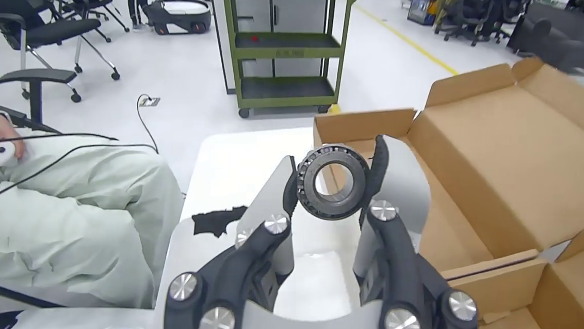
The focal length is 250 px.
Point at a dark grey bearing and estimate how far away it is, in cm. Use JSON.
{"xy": [339, 206], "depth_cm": 12.0}
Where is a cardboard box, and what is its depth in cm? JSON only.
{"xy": [522, 155], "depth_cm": 36.0}
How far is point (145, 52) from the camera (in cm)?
240.4
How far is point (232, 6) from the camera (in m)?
1.245
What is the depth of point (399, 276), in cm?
6.6
